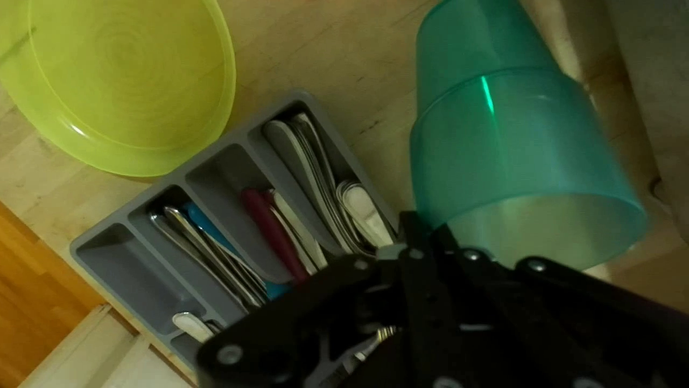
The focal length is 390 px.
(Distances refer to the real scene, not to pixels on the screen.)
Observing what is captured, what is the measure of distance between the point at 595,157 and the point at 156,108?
307 mm

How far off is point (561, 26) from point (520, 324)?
0.256m

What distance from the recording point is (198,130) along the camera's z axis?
0.324m

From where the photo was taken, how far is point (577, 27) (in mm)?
270

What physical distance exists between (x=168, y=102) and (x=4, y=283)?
193.7 cm

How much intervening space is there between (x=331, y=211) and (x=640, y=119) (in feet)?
0.790

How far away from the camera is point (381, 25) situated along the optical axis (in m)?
0.280

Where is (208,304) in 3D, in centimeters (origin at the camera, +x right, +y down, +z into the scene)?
(-12.2, 9.6, 34.6)

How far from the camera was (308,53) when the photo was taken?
0.292m

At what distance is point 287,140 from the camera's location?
0.960 feet

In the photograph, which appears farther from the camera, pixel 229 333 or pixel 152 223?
pixel 152 223

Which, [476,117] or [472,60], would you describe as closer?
[476,117]

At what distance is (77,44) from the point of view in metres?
0.302

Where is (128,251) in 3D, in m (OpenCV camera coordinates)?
(-0.208, 0.053, 0.376)

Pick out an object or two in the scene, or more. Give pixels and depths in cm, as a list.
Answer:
- green cup (517, 135): 13.5 cm

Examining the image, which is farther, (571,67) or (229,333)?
(571,67)

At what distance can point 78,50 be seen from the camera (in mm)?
304

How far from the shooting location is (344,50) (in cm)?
28.9
